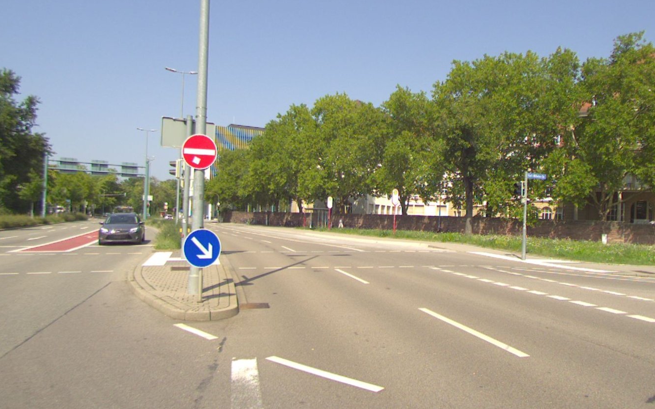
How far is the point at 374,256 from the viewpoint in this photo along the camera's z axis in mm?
17829

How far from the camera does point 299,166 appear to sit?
213 feet

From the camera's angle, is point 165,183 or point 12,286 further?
point 12,286

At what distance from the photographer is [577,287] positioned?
34.0ft

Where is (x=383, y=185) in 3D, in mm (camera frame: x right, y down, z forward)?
(6761, -2167, 58458)

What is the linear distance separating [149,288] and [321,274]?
437 cm

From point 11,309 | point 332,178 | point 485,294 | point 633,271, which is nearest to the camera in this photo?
point 11,309

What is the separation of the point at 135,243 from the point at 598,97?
4677cm

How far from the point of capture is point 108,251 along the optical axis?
18.9 metres

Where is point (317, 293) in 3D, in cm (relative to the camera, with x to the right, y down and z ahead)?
(-17, 162, 921)

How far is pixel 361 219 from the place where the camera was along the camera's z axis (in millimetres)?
64430

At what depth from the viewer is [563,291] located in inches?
385

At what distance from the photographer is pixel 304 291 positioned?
9.49m

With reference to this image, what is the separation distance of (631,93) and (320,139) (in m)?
35.0

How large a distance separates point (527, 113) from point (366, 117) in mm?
18212

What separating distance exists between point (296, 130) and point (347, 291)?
64.1 meters

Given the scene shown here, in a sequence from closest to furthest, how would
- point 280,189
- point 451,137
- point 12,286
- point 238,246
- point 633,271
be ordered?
point 12,286, point 633,271, point 238,246, point 451,137, point 280,189

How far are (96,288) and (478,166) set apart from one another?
2830cm

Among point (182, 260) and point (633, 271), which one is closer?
point (182, 260)

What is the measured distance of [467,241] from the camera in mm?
27169

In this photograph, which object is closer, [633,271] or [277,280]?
[277,280]

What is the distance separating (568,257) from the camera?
2001 cm

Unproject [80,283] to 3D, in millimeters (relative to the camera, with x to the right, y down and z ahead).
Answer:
(-5146, 1600, 10539)
